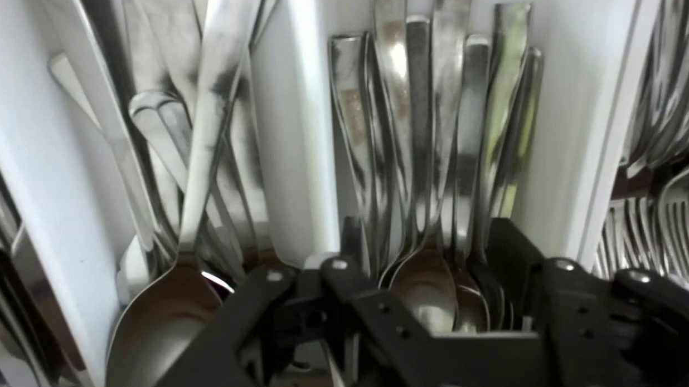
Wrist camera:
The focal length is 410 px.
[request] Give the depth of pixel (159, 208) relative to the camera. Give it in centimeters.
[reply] 19.5cm
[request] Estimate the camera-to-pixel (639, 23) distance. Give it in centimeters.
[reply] 15.8cm
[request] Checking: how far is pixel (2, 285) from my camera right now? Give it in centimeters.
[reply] 21.0cm
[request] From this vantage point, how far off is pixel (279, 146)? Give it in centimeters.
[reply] 19.5cm
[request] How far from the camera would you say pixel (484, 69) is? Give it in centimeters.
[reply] 18.7cm
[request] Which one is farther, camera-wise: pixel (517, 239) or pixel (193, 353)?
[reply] Pixel (517, 239)
